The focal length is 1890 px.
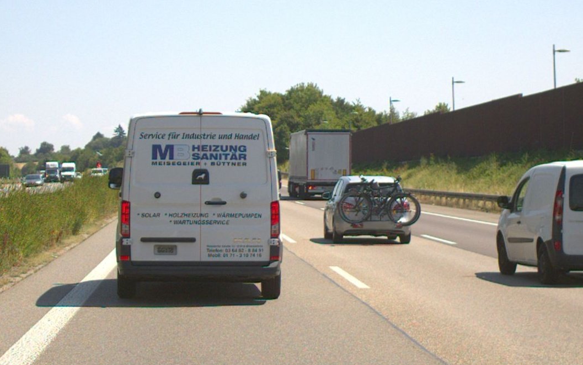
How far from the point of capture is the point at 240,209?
2123cm

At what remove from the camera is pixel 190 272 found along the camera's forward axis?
69.3ft

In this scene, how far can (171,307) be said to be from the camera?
21.8 metres

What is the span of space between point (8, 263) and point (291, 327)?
9814 mm

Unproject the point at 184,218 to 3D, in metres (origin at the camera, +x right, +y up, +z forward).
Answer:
(-1.20, -0.40, 21.18)

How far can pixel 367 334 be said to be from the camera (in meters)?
18.4

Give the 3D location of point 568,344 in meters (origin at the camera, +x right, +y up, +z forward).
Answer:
(2.58, -1.49, 17.69)

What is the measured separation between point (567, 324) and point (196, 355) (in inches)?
209

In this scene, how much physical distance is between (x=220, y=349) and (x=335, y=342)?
124 centimetres

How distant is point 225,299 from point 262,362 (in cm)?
784

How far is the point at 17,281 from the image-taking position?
87.6ft

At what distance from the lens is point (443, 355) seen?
53.5ft

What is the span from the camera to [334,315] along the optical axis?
20841 millimetres

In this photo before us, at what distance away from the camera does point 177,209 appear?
21.2 m

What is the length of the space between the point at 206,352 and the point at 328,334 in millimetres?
2165

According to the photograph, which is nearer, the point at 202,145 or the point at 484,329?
the point at 484,329

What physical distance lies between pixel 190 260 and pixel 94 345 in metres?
4.36

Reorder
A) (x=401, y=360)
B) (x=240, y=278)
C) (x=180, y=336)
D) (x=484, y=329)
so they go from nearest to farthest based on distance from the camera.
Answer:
(x=401, y=360) → (x=180, y=336) → (x=484, y=329) → (x=240, y=278)

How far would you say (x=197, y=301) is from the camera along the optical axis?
900 inches

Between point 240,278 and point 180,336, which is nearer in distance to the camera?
point 180,336

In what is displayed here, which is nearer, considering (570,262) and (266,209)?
(266,209)

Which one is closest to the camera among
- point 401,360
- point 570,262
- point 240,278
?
point 401,360

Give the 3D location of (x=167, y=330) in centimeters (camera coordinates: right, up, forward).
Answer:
(-122, -145, 1868)
